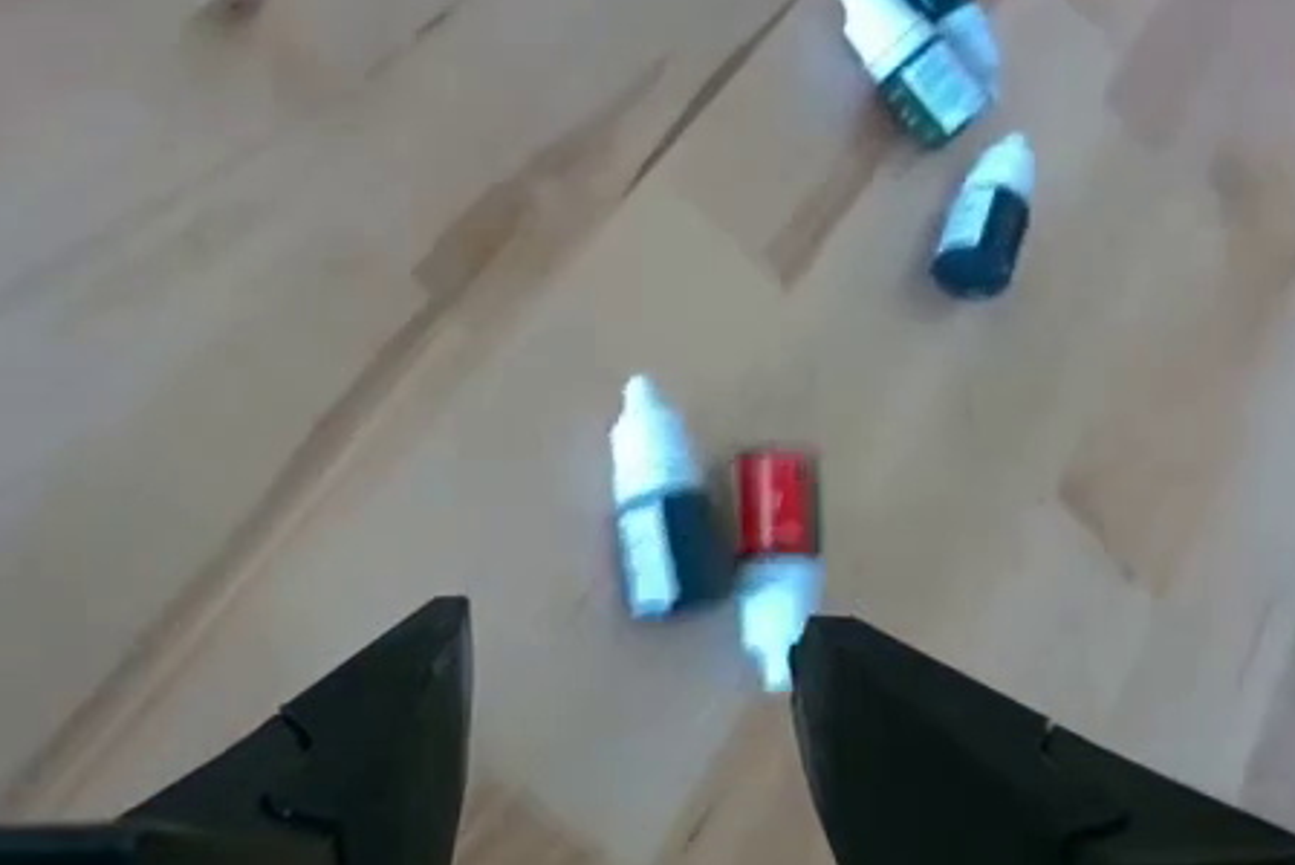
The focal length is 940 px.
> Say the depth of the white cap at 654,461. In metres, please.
About 0.200 m.
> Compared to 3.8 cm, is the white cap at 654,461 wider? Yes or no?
No.
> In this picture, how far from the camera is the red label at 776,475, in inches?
About 8.0 in.
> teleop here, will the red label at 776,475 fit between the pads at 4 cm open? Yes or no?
Yes.
